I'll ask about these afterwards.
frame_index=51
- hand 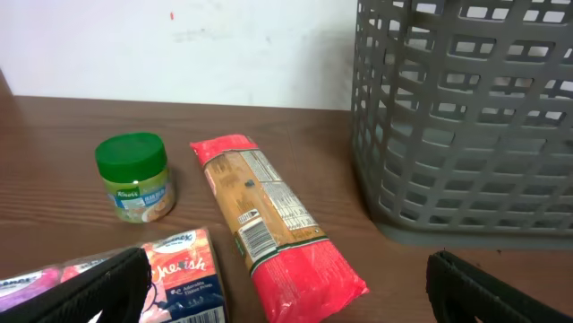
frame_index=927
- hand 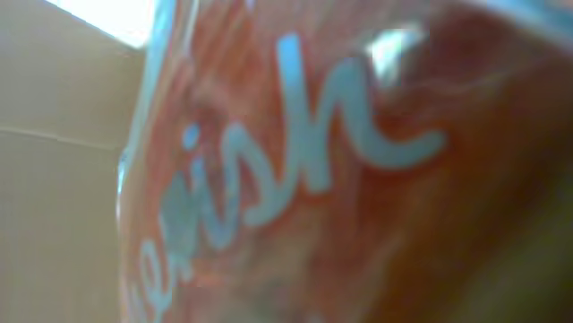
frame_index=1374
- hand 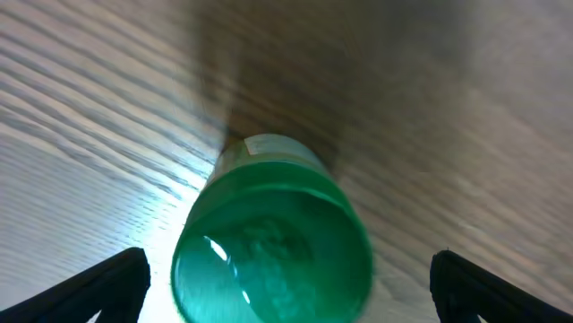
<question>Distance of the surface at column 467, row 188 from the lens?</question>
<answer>0.19 meters</answer>
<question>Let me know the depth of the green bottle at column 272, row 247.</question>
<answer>0.09 meters</answer>
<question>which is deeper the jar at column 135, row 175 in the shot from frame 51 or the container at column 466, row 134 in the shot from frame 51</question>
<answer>the jar</answer>
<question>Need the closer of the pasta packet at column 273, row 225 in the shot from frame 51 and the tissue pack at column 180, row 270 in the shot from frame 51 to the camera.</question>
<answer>the tissue pack</answer>
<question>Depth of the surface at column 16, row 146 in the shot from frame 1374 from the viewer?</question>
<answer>0.15 meters</answer>
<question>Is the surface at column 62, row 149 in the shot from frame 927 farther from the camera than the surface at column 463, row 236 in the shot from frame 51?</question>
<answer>yes</answer>
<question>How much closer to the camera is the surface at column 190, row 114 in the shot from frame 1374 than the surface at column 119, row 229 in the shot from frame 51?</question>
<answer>0.16 meters</answer>
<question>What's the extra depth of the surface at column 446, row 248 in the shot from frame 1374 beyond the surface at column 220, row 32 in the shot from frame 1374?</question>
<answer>0.05 meters</answer>
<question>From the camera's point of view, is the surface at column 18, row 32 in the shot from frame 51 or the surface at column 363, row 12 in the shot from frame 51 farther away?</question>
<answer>the surface at column 18, row 32 in the shot from frame 51</answer>
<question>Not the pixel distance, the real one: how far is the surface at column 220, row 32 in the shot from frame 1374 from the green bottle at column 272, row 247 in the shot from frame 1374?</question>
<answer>0.11 meters</answer>
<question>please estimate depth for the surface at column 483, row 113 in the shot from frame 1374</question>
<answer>0.18 meters</answer>
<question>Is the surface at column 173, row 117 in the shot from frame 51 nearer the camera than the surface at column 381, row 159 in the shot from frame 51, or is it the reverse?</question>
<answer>the surface at column 381, row 159 in the shot from frame 51</answer>
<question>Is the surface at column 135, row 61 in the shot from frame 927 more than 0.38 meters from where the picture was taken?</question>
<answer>yes</answer>
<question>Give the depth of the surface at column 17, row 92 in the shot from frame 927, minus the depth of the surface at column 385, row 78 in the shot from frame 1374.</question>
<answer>0.24 meters</answer>
